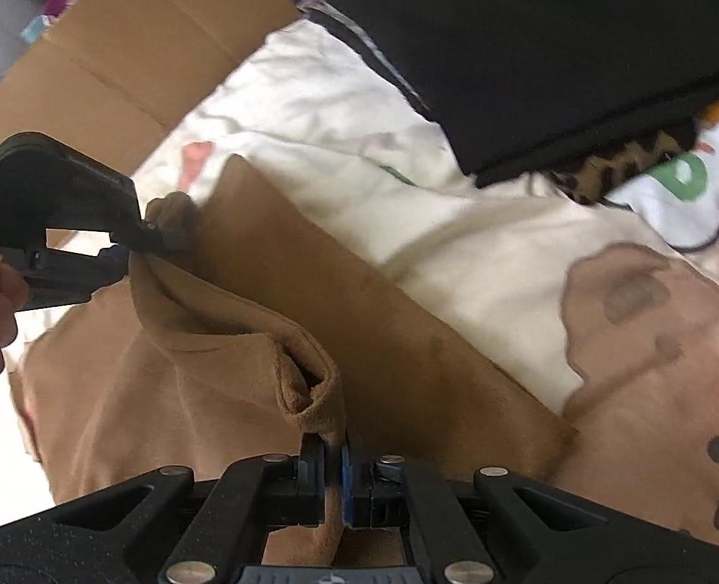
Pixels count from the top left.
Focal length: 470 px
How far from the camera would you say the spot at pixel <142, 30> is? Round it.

38 cm

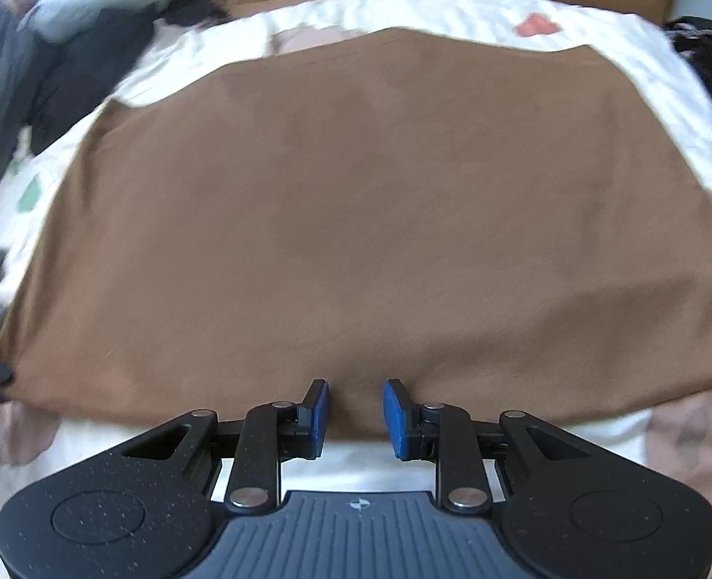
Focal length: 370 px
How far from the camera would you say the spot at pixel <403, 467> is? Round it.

14 cm

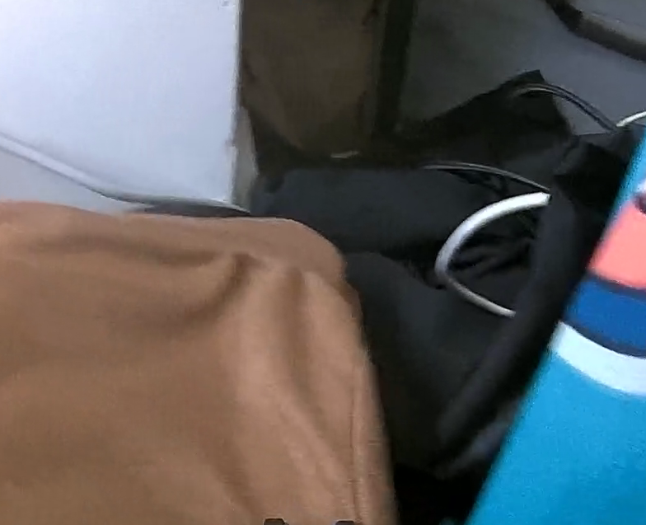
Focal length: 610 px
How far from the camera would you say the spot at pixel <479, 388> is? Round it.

20 cm

